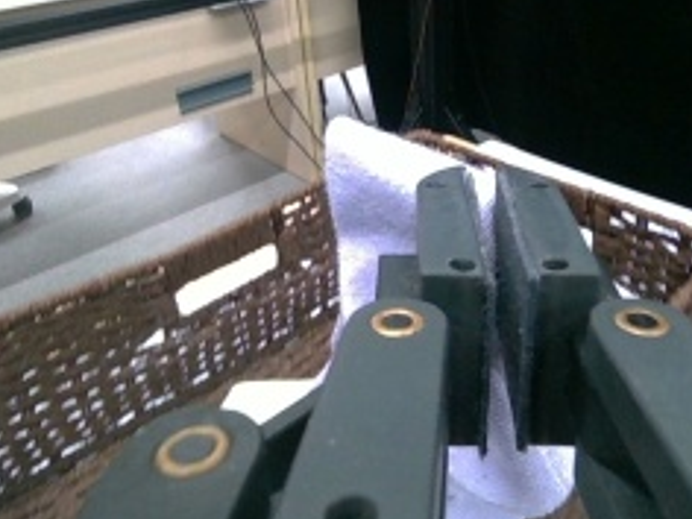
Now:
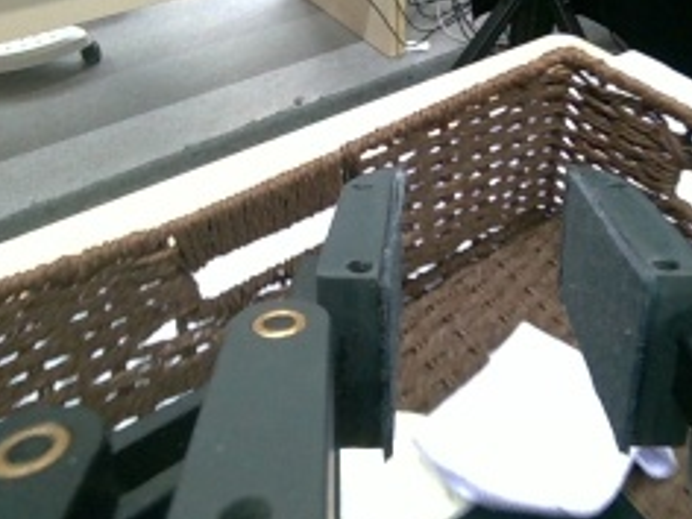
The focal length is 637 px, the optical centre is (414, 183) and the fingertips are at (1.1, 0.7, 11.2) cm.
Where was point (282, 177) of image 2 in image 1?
[231, 223]
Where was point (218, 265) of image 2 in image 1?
[191, 288]
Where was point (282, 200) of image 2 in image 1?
[232, 240]
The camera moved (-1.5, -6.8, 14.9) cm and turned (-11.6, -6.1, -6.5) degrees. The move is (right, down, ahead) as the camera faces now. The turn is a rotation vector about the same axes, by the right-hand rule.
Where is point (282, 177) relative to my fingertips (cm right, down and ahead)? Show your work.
Match in image 1: (231, 223)
Lens distortion: small
Without the rotation = (231, 223) rotated by (11.6, 6.1, 6.5) degrees = (305, 77)
Shift in y = 77 - 177 = -100 px
Pixels from centre = 77 - 183 = -106 px
Depth = (focal length × move down - pixels from centre × move ahead) / shift = (637 × (-6.8) - (-106) × 14.9) / (-100) = (-4331.6 - (-1579.4)) / (-100) = -2752.2 / (-100) = 27.5 cm
Right of the camera = (x - centre x) × depth / focal length = (282 - 414) × 27.5 / 637 = -5.7 cm
Down from the camera = (y - centre y) × depth / focal length = (177 - 183) × 27.5 / 637 = -0.3 cm
Offset = (right, down, depth) - fingertips = (-5.7, -0.3, 27.5) - (1.1, 0.7, 11.2) = (-6.8, -1.0, 16.3) cm
Would closing now pinch that exact spot? no
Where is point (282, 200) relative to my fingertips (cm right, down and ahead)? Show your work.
Match in image 1: (232, 240)
Lens distortion: small
Without the rotation = (232, 240) rotated by (11.6, 6.1, 6.5) degrees = (305, 94)
Shift in y = 94 - 200 = -106 px
Pixels from centre = 94 - 183 = -89 px
Depth = (focal length × move down - pixels from centre × move ahead) / shift = (637 × (-6.8) - (-89) × 14.9) / (-106) = (-4331.6 - (-1326.1)) / (-106) = -3005.5 / (-106) = 28.4 cm
Right of the camera = (x - centre x) × depth / focal length = (282 - 414) × 28.4 / 637 = -5.9 cm
Down from the camera = (y - centre y) × depth / focal length = (200 - 183) × 28.4 / 637 = 0.8 cm
Offset = (right, down, depth) - fingertips = (-5.9, 0.8, 28.4) - (1.1, 0.7, 11.2) = (-7.0, 0.1, 17.2) cm
Would closing now pinch that exact spot? no
